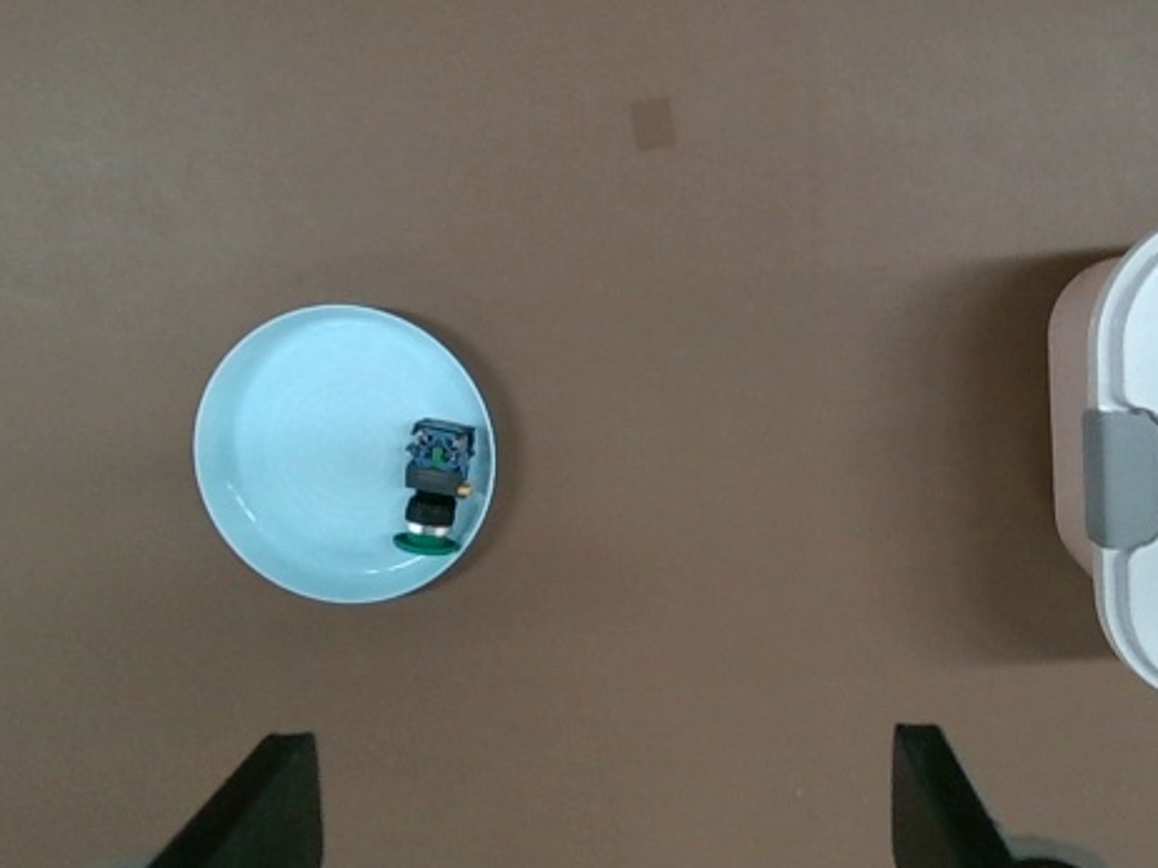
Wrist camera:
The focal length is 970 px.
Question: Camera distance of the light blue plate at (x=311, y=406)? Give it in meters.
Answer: 0.600

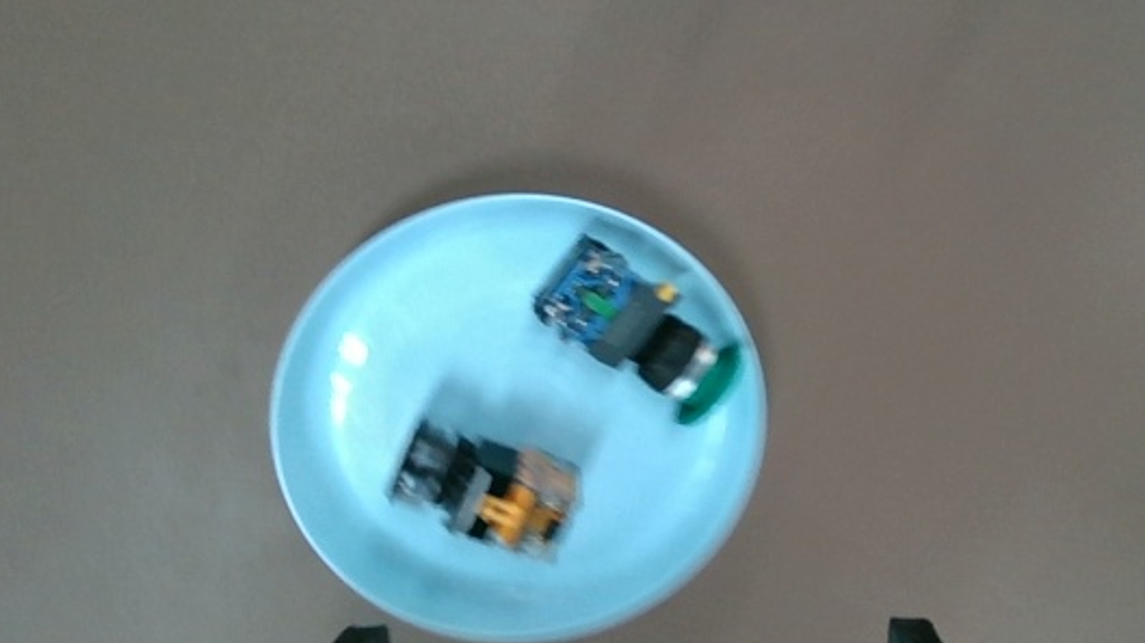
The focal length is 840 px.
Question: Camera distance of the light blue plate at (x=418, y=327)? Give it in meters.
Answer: 0.320

